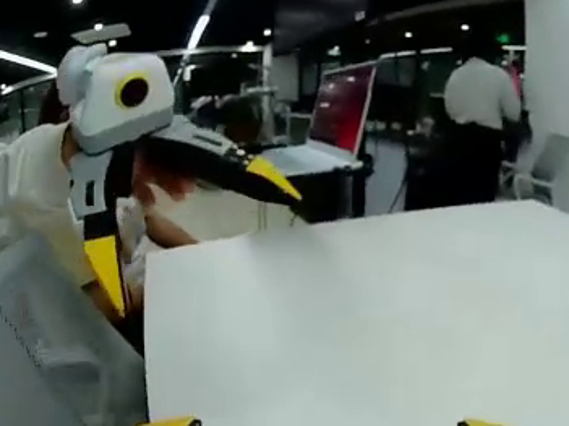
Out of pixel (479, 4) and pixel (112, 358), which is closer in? pixel (112, 358)
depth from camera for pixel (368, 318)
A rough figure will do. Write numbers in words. sixteen inches
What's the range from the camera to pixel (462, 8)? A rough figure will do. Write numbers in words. one hundred eight inches
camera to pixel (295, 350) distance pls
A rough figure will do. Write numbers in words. fourteen inches
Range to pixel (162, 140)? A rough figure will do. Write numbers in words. ten inches
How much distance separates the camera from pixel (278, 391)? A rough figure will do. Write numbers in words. twelve inches
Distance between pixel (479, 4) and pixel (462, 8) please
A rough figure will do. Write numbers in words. nine inches
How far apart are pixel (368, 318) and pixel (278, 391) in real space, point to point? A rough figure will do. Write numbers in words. six inches
